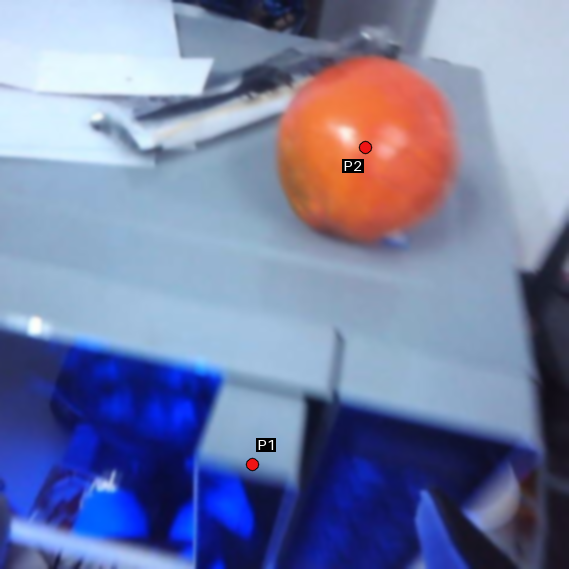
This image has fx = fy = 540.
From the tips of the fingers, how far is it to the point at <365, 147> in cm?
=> 14.5 centimeters.
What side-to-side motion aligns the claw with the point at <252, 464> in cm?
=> Right 0.3 centimeters.
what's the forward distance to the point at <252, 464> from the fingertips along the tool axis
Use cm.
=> 6.3 centimeters.
